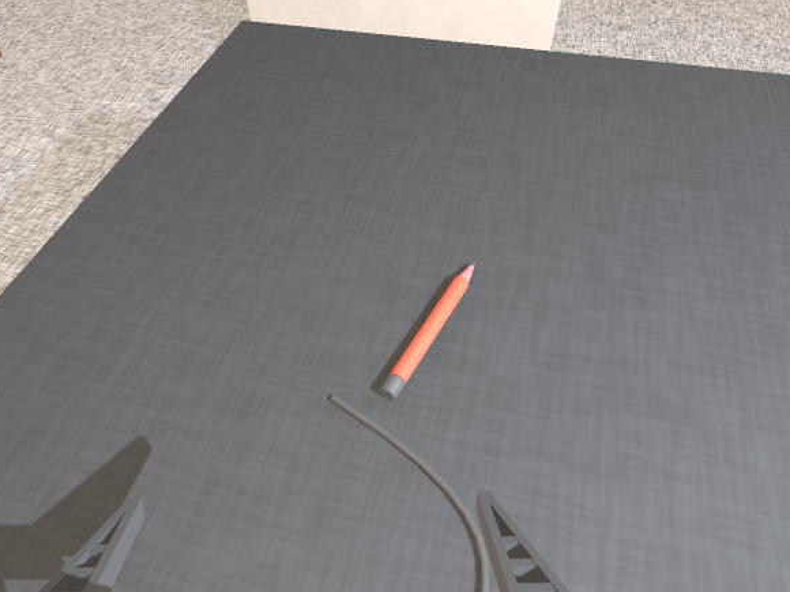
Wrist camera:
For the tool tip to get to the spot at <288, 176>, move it 2 inches left, 1 inch up and 16 inches forward.
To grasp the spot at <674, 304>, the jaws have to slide right.
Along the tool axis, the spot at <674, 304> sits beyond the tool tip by 10 inches.
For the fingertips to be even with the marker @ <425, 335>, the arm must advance 9 inches.
